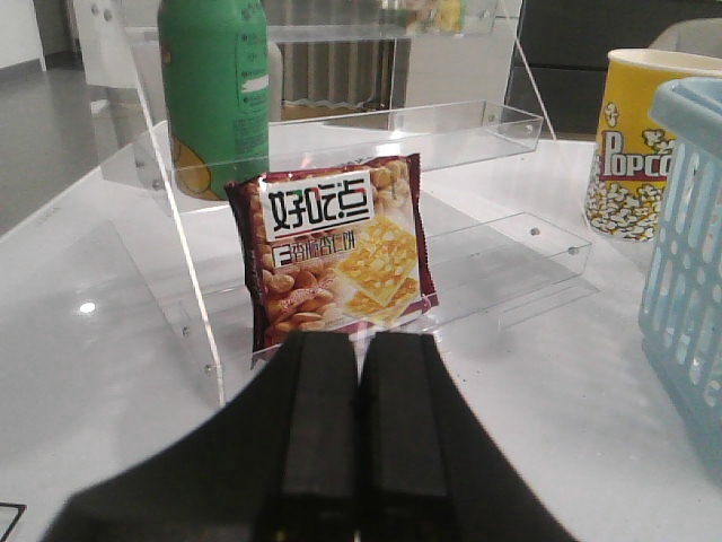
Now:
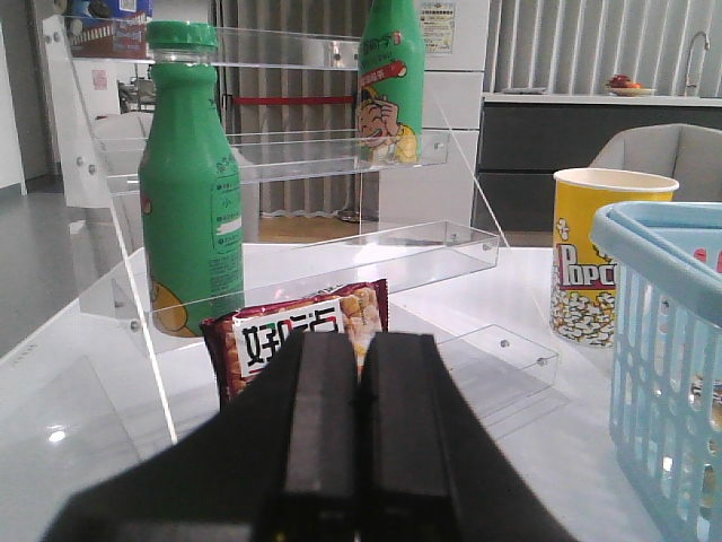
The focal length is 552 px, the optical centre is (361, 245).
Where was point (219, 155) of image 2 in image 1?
[244, 1]
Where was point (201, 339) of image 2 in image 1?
[226, 202]
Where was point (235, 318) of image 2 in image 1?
[260, 182]
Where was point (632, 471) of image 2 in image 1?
[657, 358]
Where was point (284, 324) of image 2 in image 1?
[312, 192]
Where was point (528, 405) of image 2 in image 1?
[554, 293]
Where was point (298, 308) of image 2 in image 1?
[326, 177]
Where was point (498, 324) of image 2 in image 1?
[529, 212]
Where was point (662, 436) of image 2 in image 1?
[699, 325]
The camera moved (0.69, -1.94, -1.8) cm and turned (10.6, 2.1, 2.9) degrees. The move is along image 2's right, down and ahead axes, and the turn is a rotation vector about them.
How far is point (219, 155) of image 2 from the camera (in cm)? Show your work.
In image 1: (244, 1)
Lens distortion: small
Without the rotation = (244, 1) rotated by (-10.6, -2.1, -2.9) degrees = (221, 120)
Parallax in y = 120 − 155 = -35 px
Pixels from centre = 120 − 245 = -125 px
Depth = (focal length × move down − pixels from centre × move ahead) / parallax = (552 × (-1.94) − (-125) × (-1.8)) / (-35) = (-1070.88 − 225) / (-35) = -1295.88 / (-35) = 37.0 cm
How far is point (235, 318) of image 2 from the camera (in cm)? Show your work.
In image 1: (260, 182)
Lens distortion: small
Without the rotation = (260, 182) rotated by (-10.6, -2.1, -2.9) degrees = (239, 290)
Parallax in y = 290 − 318 = -28 px
Pixels from centre = 290 − 245 = 45 px
Depth = (focal length × move down − pixels from centre × move ahead) / parallax = (552 × (-1.94) − 45 × (-1.8)) / (-28) = (-1070.88 − (-81)) / (-28) = -989.88 / (-28) = 35.4 cm
